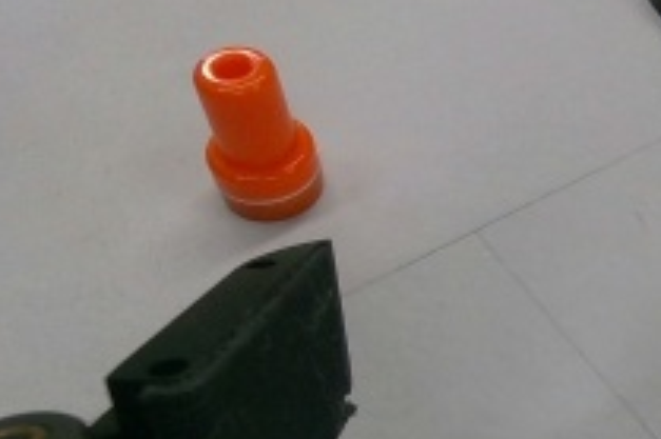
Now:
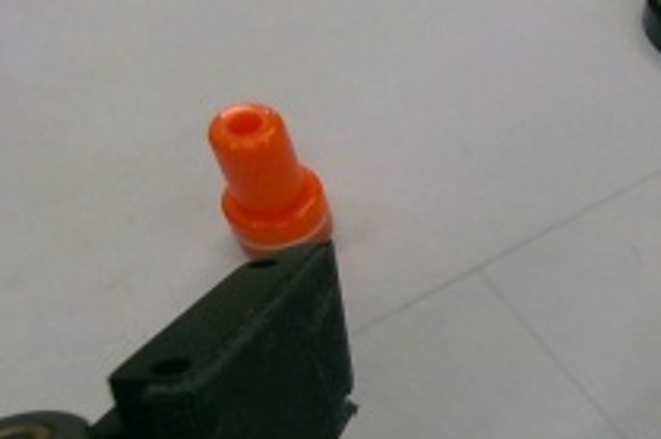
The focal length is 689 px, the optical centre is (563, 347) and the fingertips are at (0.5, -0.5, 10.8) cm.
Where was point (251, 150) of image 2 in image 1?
[239, 96]
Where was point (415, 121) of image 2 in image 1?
[411, 77]
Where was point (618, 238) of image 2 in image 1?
[621, 204]
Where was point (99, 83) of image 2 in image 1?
[73, 25]
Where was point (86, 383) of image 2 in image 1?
[63, 346]
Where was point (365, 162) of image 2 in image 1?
[357, 118]
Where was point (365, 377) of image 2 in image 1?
[358, 340]
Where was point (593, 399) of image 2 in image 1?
[595, 367]
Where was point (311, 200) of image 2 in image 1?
[302, 154]
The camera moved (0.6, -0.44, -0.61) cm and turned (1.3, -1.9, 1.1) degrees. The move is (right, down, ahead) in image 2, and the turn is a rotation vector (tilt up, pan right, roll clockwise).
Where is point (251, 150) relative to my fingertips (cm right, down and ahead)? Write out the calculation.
Same point in image 1: (239, 96)
Lens distortion: small
Corrected for the turn = (239, 96) rotated by (-1.3, 1.9, -1.1) degrees = (264, 123)
Shift in y = 123 - 150 = -27 px
Pixels from centre = 123 - 347 = -224 px
Depth = (focal length × move down - pixels from centre × move ahead) / shift = (689 × (-0.44) - (-224) × (-0.61)) / (-27) = (-303.16 - 136.64) / (-27) = -439.8 / (-27) = 16.3 cm
Right of the camera = (x - centre x) × depth / focal length = (251 - 563) × 16.3 / 689 = -7.4 cm
Down from the camera = (y - centre y) × depth / focal length = (150 - 347) × 16.3 / 689 = -4.7 cm
From the fingertips = (right, down, depth) - fingertips = (-7.4, -4.7, 16.3) - (0.5, -0.5, 10.8) = (-7.9, -4.2, 5.5) cm
Would closing now pinch that exact spot? no
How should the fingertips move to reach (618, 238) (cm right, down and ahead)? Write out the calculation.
Same point in image 1: (621, 204)
Lens distortion: small
Corrected for the turn = (621, 204) rotated by (-1.3, 1.9, -1.1) degrees = (641, 218)
Shift in x = 641 - 618 = 23 px
Pixels from centre = 641 - 563 = 78 px
Depth = (focal length × move right - pixels from centre × move ahead) / shift = (689 × 0.6 - 78 × (-0.61)) / 23 = (413.4 - (-47.58)) / 23 = 460.98 / 23 = 20.0 cm
Right of the camera = (x - centre x) × depth / focal length = (618 - 563) × 20.0 / 689 = 1.6 cm
Down from the camera = (y - centre y) × depth / focal length = (238 - 347) × 20.0 / 689 = -3.2 cm
From the fingertips = (right, down, depth) - fingertips = (1.6, -3.2, 20.0) - (0.5, -0.5, 10.8) = (1.1, -2.7, 9.2) cm
Would closing now pinch that exact spot? no
